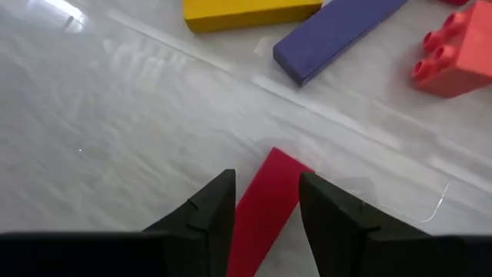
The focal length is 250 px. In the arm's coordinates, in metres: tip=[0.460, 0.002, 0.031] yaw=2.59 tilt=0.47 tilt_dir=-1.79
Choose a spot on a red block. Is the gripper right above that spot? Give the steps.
Red block: at (261, 211)
Going straight down, the gripper lands at: (272, 178)
Gap right in the picture: about -0.005 m
Gap up in the picture: about -0.016 m
Picture right, in the arm's axes = (cos(yaw), sin(yaw)) = (cos(2.59), sin(2.59)) = (-0.852, 0.524)
Picture up, in the arm's axes = (-sin(yaw), cos(yaw)) = (-0.524, -0.852)
Move = gap right * picture right + gap up * picture up = -0.005 * (-0.852, 0.524) + (-0.016) * (-0.524, -0.852) = (0.013, 0.011) m
Goal = tip + move = (0.460, 0.002) + (0.013, 0.011) = (0.473, 0.013) m
Distance to move = sqrt(0.013^2 + 0.011^2) = 0.017 m
Lined up (within 0.02 m)? 0.017 < 0.02, so yes
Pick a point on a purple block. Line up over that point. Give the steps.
Purple block: at (337, 35)
Going straight down, the gripper lands at: (272, 178)
Gap right in the picture: about 0.034 m
Gap up in the picture: about 0.073 m
Picture right, in the arm's axes = (cos(yaw), sin(yaw)) = (cos(2.59), sin(2.59)) = (-0.852, 0.524)
Picture up, in the arm's axes = (-sin(yaw), cos(yaw)) = (-0.524, -0.852)
Move = gap right * picture right + gap up * picture up = 0.034 * (-0.852, 0.524) + 0.073 * (-0.524, -0.852) = (-0.067, -0.044) m
Goal = tip + move = (0.460, 0.002) + (-0.067, -0.044) = (0.393, -0.042) m
Distance to move = sqrt((-0.067)^2 + (-0.044)^2) = 0.080 m
Lined up before the move (within 0.02 m)? 0.080 >= 0.02, so no
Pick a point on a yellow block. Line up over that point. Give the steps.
Yellow block: at (246, 11)
Going straight down, the gripper lands at: (272, 178)
Gap right in the picture: about -0.013 m
Gap up in the picture: about 0.088 m
Picture right, in the arm's axes = (cos(yaw), sin(yaw)) = (cos(2.59), sin(2.59)) = (-0.852, 0.524)
Picture up, in the arm's axes = (-sin(yaw), cos(yaw)) = (-0.524, -0.852)
Move = gap right * picture right + gap up * picture up = -0.013 * (-0.852, 0.524) + 0.088 * (-0.524, -0.852) = (-0.035, -0.082) m
Goal = tip + move = (0.460, 0.002) + (-0.035, -0.082) = (0.425, -0.080) m
Distance to move = sqrt((-0.035)^2 + (-0.082)^2) = 0.089 m
Lined up before the move (within 0.02 m)? 0.089 >= 0.02, so no
